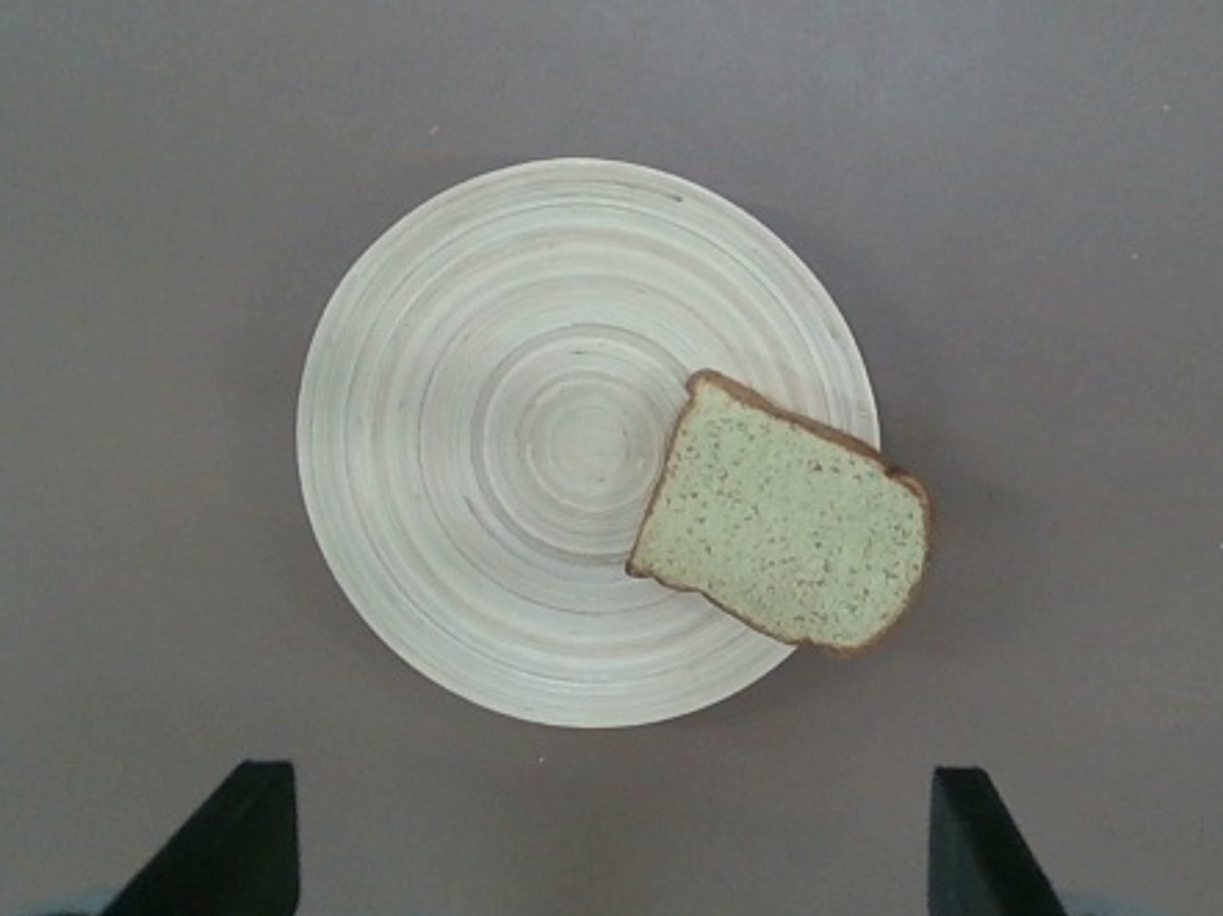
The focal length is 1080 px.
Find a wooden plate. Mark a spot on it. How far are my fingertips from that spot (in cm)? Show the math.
Where the fingertips would meet: pixel (619, 788), depth: about 16.4 cm
Wooden plate: pixel (488, 441), depth: about 57.4 cm
Forward = object depth - fingertip depth = 57.4 - 16.4 = 41.0 cm
Right of the fingertips: about -9.5 cm
Down from the fingertips: about -3.1 cm
Distance = sqrt(forward^2 + right^2 + down^2) = sqrt(41.0^2 + (-9.5)^2 + (-3.1)^2) = 42.2 cm
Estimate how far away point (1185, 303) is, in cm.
55.1
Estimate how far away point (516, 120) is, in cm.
55.2
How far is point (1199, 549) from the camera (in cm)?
57.5
